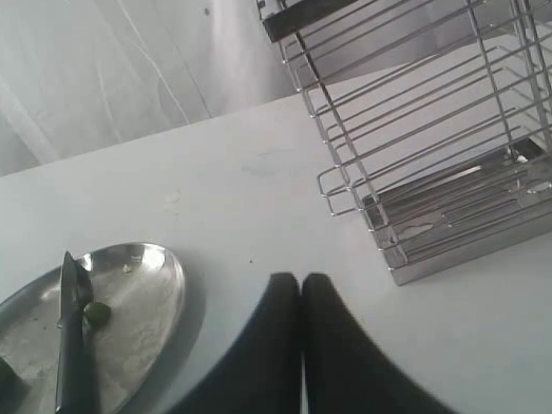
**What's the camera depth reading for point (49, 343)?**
50.6 cm

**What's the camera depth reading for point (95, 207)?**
74.3 cm

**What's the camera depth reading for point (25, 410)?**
44.1 cm

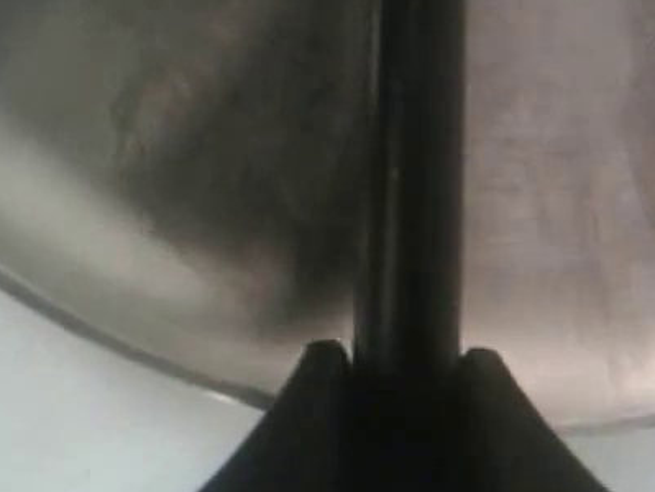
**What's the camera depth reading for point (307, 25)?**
13.4 cm

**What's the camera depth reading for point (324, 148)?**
14.0 cm

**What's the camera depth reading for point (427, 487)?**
11.0 cm

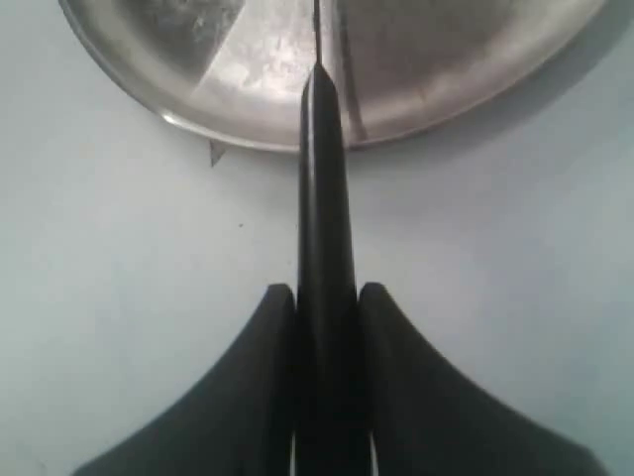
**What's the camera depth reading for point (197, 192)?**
22.6 cm

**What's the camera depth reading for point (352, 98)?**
21.6 cm

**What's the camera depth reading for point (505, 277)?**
19.7 cm

